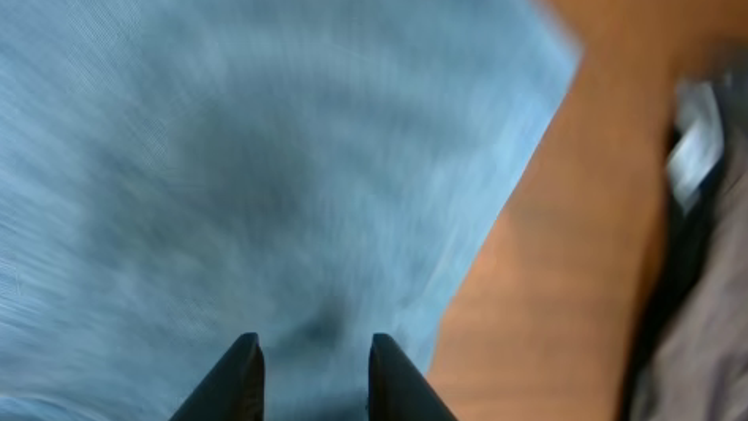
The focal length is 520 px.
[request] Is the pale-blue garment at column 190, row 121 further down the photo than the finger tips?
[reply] No.
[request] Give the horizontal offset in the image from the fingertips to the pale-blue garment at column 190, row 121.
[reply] My estimate is 5.3 cm to the left.
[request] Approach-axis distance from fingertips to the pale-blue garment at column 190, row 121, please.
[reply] The pale-blue garment at column 190, row 121: 13.0 cm.
